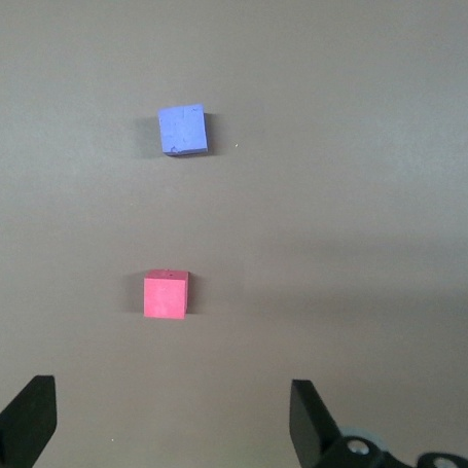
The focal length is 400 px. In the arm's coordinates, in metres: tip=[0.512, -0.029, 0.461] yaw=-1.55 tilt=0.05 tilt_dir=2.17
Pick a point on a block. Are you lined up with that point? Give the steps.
Block: pixel (167, 285)
Going straight down, the gripper lands at: (204, 257)
Offset right in the picture ≈ -0.052 m
Offset up in the picture ≈ -0.033 m
Picture right, in the arm's axes = (cos(yaw), sin(yaw)) = (cos(-1.55), sin(-1.55)) = (0.021, -1.000)
Picture up, in the arm's axes = (-sin(yaw), cos(yaw)) = (1.000, 0.021)
Move = offset right * picture right + offset up * picture up = -0.052 * (0.021, -1.000) + (-0.033) * (1.000, 0.021) = (-0.034, 0.051) m
Goal = tip + move = (0.512, -0.029) + (-0.034, 0.051) = (0.478, 0.022) m
Distance to move = sqrt((-0.034)^2 + 0.051^2) = 0.061 m
Lined up (within 0.02 m)? 0.061 >= 0.02, so no
